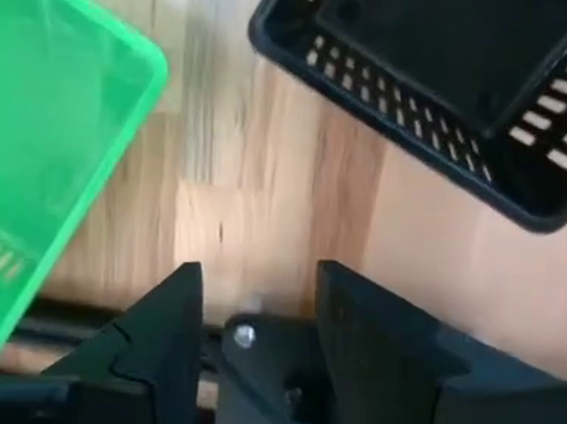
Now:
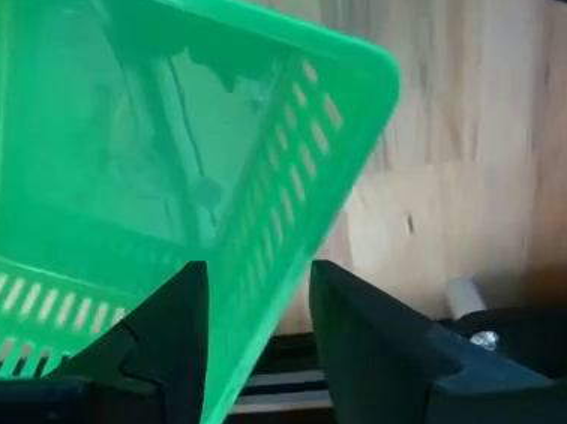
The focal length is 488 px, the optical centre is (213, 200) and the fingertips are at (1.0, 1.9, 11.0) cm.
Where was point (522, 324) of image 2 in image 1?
[276, 326]
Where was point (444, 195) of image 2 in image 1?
[247, 216]
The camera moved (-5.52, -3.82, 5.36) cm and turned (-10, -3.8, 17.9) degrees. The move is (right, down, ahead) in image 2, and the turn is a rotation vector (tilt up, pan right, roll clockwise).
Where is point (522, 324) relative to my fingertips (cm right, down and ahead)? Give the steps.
Match in image 1: (276, 326)
Lens distortion: small
With the camera's turn undone = (276, 326) rotated by (10, 3.8, -17.9) degrees = (329, 211)
Parallax in x = 329 - 522 = -193 px
Pixels from centre = 329 - 213 = 116 px
Depth = (focal length · move right - pixels from centre · move ahead) / parallax = (488 · (-5.52) - 116 · 5.36) / (-193) = (-2693.76 - 621.76) / (-193) = -3315.52 / (-193) = 17.2 cm
Right of the camera ≈ 11.1 cm
Down from the camera ≈ 4.4 cm
From the fingertips = (right, down, depth) - fingertips = (11.1, 4.4, 17.2) - (1.0, 1.9, 11.0) = (10.1, 2.5, 6.2) cm
Would closing now pinch that exact spot? no
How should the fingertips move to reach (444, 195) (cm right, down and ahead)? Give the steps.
Match in image 1: (247, 216)
Lens distortion: small
With the camera's turn undone = (247, 216) rotated by (10, 3.8, -17.9) degrees = (270, 115)
Parallax in x = 270 - 444 = -174 px
Pixels from centre = 270 - 213 = 57 px
Depth = (focal length · move right - pixels from centre · move ahead) / parallax = (488 · (-5.52) - 57 · 5.36) / (-174) = (-2693.76 - 305.52) / (-174) = -2999.28 / (-174) = 17.2 cm
Right of the camera = (x - centre x) · depth / focal length = (444 - 213) · 17.2 / 488 = 8.1 cm
Down from the camera = (y - centre y) · depth / focal length = (195 - 200) · 17.2 / 488 = -0.2 cm
From the fingertips = (right, down, depth) - fingertips = (8.1, -0.2, 17.2) - (1.0, 1.9, 11.0) = (7.1, -2.1, 6.2) cm
Would closing now pinch that exact spot? no
